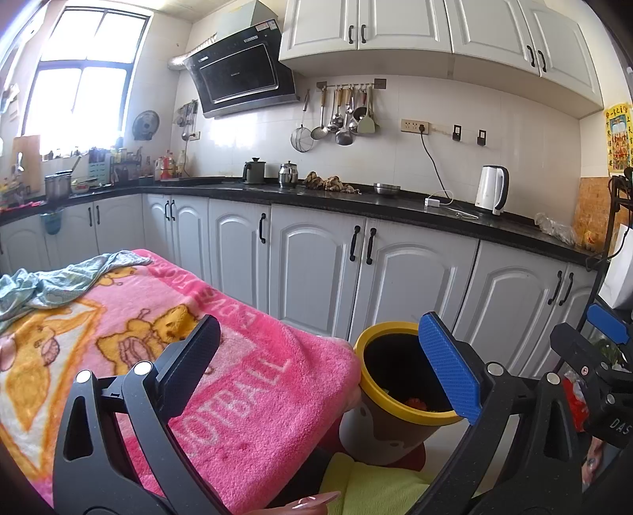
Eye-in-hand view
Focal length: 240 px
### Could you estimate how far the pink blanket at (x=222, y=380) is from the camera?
Roughly 10.8 in

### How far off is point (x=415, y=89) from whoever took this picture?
Roughly 41.7 in

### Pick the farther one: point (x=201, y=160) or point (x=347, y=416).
Point (x=201, y=160)

